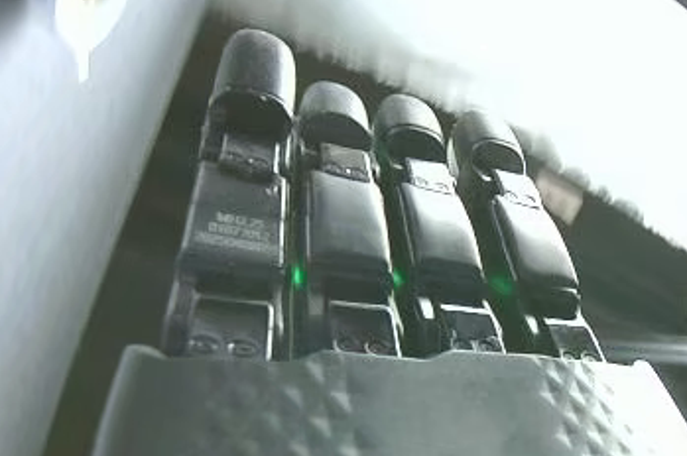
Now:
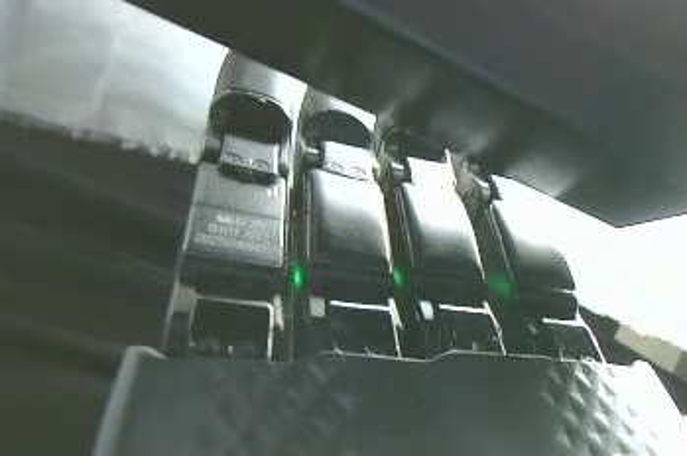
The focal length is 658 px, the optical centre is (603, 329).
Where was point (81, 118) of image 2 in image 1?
[269, 12]
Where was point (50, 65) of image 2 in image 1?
out of view
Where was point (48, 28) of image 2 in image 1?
out of view
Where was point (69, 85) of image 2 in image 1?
out of view
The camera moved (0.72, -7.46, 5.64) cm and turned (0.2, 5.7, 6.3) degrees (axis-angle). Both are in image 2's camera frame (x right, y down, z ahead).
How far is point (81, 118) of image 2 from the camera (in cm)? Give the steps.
Same point in image 1: (269, 12)
Lens distortion: too large to triangulate
Depth by eye: about 41.8 cm
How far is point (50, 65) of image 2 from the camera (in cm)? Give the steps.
Same point in image 1: out of view, so can't triangulate
Depth by eye: about 39.5 cm
